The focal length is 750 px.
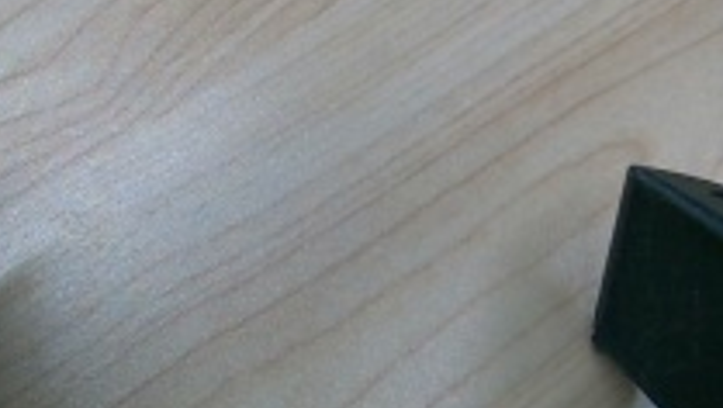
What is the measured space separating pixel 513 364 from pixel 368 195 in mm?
31

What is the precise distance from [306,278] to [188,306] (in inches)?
0.66

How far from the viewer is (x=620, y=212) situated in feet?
0.308

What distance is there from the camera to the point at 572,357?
10.6 cm

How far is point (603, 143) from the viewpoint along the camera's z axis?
0.121 metres

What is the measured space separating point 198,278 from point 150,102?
0.097 feet

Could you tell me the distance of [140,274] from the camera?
10.0 cm

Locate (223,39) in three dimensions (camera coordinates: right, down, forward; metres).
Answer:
(-0.022, -0.026, 0.119)

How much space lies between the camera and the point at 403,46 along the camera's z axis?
124mm

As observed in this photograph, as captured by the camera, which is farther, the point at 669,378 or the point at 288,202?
the point at 288,202

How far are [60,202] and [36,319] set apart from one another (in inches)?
0.69

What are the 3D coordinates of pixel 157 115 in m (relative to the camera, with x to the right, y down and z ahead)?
(-0.031, -0.013, 0.111)

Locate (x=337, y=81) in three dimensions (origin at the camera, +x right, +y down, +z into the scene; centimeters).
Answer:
(-0.4, -1.9, 11.9)

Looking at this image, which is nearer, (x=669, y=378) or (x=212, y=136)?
(x=669, y=378)

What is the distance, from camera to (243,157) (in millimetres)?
111

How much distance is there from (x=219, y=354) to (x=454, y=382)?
31 mm

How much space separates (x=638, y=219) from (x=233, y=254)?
51mm

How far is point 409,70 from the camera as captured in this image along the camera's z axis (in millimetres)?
122

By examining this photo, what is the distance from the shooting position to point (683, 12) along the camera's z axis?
0.444 feet

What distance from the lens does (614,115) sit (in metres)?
0.124
